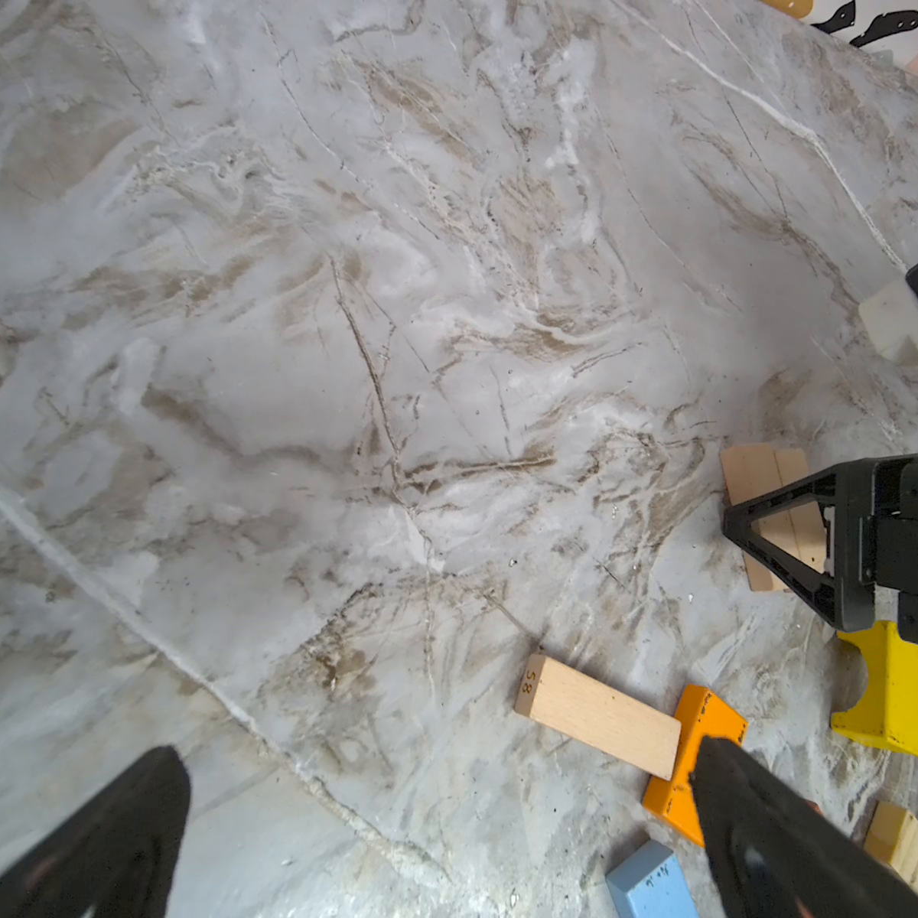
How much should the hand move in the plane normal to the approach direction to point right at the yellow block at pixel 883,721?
Right: 22.5 cm, down: 13.2 cm.
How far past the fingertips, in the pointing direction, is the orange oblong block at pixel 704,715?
~11.0 cm.
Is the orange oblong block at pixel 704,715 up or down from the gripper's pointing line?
Down.
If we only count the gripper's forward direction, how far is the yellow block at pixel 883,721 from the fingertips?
~12.1 cm.
